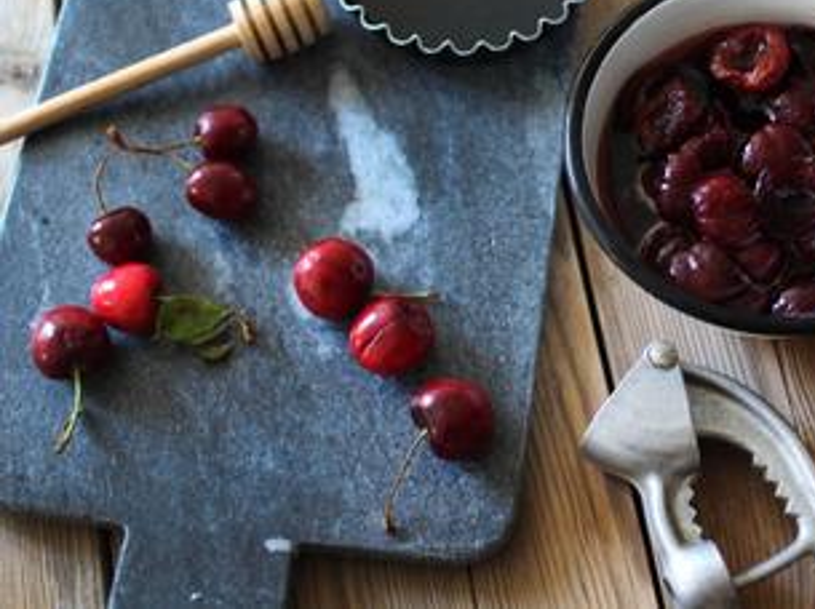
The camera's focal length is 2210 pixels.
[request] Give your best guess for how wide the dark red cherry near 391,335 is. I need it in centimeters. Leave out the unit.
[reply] 2.5
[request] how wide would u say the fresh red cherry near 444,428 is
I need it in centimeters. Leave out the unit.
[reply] 2.8
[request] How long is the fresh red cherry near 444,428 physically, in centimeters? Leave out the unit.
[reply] 5.3
